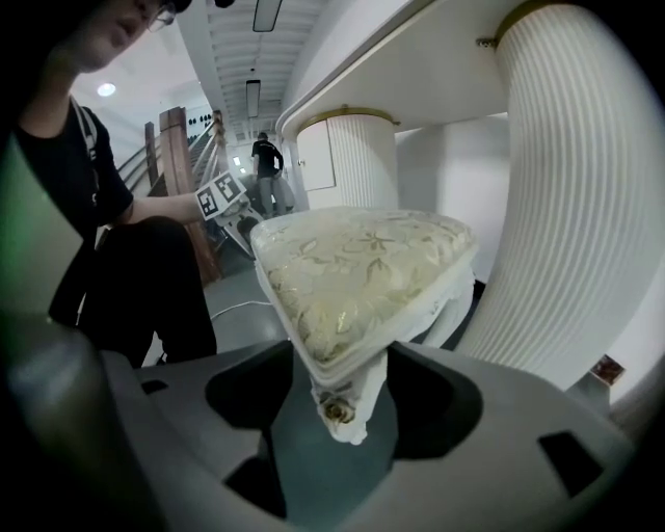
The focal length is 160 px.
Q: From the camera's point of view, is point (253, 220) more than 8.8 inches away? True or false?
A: True
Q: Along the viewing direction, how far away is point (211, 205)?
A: That's 25.4 centimetres.
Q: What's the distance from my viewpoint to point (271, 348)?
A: Its depth is about 7.5 centimetres.
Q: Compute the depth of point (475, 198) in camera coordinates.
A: Maybe 53.0 centimetres.
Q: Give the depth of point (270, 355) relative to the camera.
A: Estimated at 6.9 centimetres.
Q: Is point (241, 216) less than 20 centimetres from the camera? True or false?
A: False
